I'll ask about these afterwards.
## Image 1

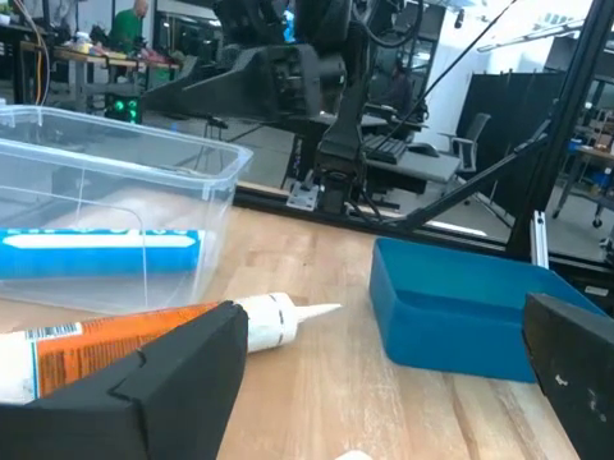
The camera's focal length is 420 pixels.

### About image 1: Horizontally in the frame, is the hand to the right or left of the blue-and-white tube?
Right

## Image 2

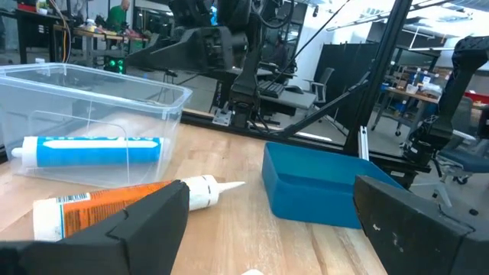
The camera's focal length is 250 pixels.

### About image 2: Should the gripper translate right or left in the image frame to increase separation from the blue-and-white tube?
Right

